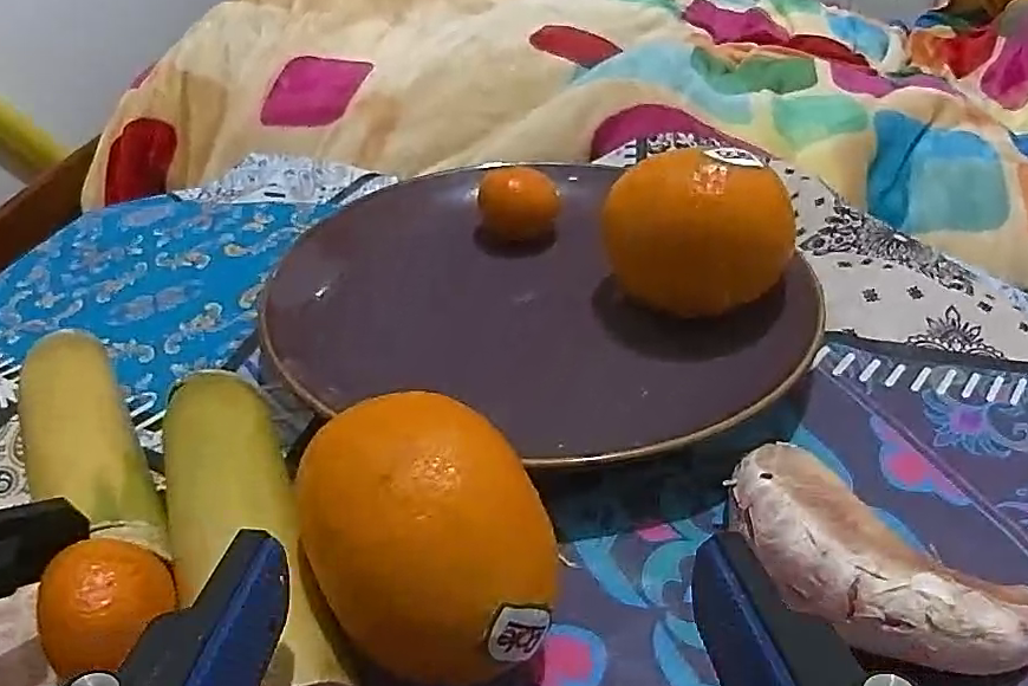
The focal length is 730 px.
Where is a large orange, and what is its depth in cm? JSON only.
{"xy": [424, 530], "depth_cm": 12.4}
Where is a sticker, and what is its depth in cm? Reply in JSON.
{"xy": [516, 636], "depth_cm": 12.5}
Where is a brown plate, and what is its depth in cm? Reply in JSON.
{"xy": [391, 295], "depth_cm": 26.9}
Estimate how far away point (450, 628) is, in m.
0.123
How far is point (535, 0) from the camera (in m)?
0.715
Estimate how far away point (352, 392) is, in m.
0.216
